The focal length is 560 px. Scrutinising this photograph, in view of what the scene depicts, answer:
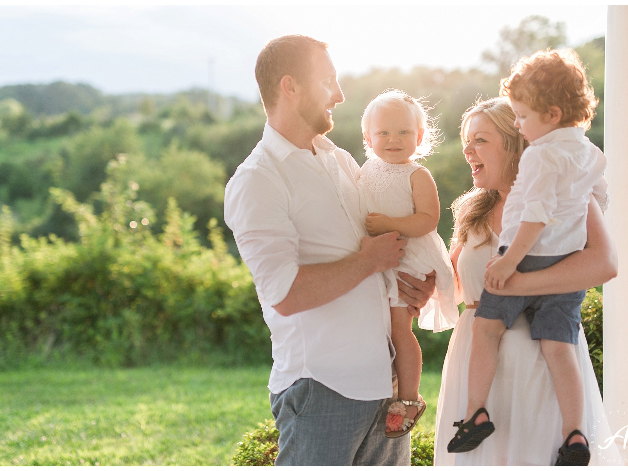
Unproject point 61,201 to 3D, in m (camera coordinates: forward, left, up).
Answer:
(7.35, 3.36, 0.45)

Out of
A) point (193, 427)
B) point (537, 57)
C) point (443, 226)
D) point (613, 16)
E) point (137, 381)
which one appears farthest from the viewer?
point (443, 226)

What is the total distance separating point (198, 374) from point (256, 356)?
83 centimetres

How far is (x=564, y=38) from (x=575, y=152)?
8665mm

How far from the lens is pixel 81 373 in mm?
6081

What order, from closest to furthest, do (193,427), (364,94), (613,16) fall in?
(613,16) < (193,427) < (364,94)

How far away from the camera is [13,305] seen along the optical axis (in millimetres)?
6645

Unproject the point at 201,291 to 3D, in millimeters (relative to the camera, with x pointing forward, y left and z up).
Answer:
(6646, 1346, -671)

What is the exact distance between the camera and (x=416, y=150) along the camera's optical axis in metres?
2.23

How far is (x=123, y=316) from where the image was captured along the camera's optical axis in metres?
6.56

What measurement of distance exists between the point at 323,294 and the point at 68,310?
5.57 meters

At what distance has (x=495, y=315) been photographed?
191 centimetres

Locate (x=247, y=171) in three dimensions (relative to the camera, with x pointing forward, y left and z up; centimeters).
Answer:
(187, 22, 21)

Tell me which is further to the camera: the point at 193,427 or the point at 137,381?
the point at 137,381

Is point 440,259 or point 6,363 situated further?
point 6,363

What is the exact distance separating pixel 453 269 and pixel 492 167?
426mm

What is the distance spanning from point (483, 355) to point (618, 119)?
5.62 feet

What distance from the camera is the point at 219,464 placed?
3.97 metres

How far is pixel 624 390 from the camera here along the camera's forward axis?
291cm

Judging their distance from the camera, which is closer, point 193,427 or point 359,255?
point 359,255

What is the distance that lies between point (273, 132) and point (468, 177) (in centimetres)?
598

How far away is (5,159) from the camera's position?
1135 cm

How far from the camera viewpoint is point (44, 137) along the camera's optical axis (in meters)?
12.1
